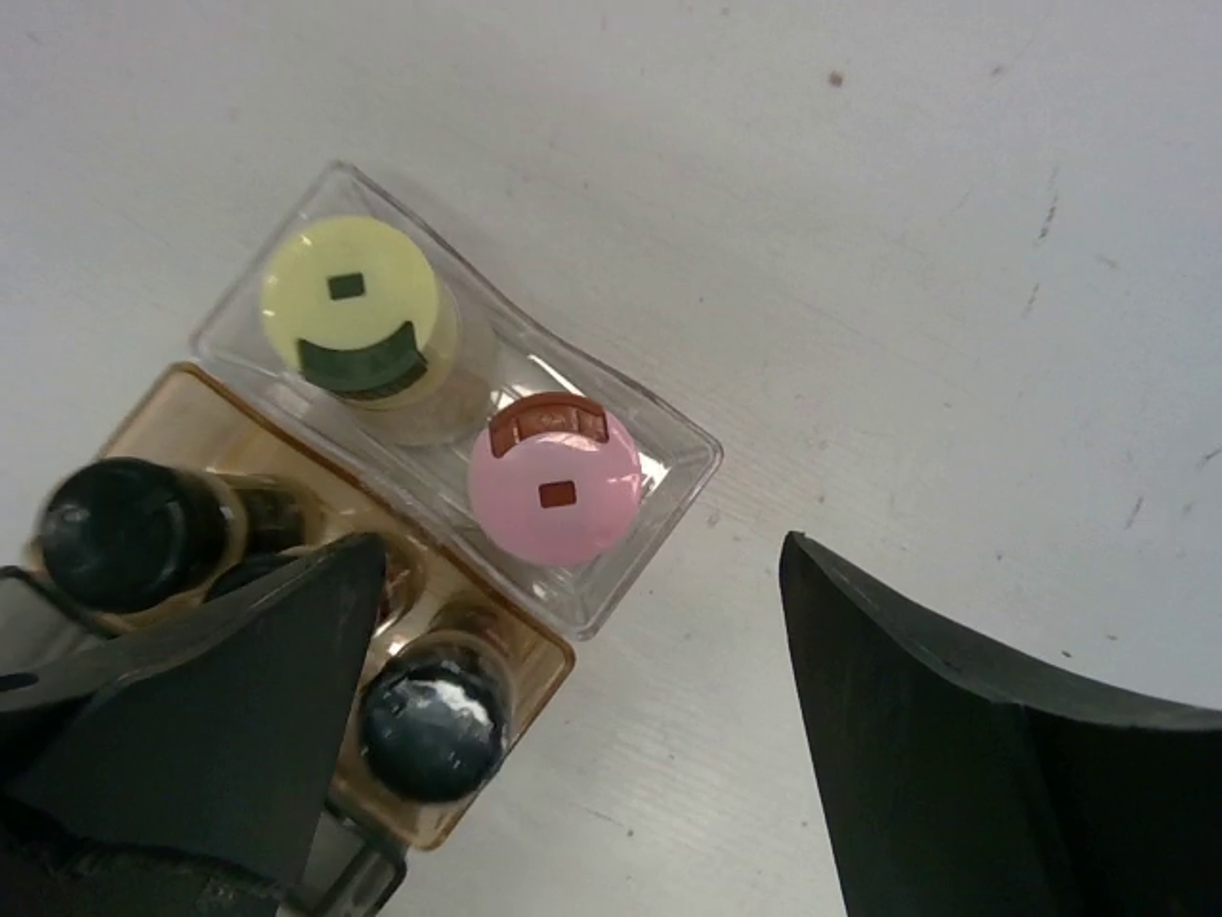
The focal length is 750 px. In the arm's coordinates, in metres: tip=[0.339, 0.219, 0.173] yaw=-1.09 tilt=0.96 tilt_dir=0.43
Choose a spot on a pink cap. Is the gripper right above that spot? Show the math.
Pink cap: pixel (554, 476)
Going straight down, the gripper lands at: (576, 546)
Gap right in the picture: about -0.005 m
Gap up in the picture: about 0.018 m
Picture right, in the arm's axes = (cos(yaw), sin(yaw)) = (cos(-1.09), sin(-1.09)) = (0.462, -0.887)
Picture up, in the arm's axes = (-sin(yaw), cos(yaw)) = (0.887, 0.462)
Move = gap right * picture right + gap up * picture up = -0.005 * (0.462, -0.887) + 0.018 * (0.887, 0.462) = (0.014, 0.013) m
Target = tip + move = (0.339, 0.219) + (0.014, 0.013) = (0.353, 0.232) m
Distance to move = sqrt(0.014^2 + 0.013^2) = 0.019 m
Lined up (within 0.02 m)? 0.019 < 0.02, so yes
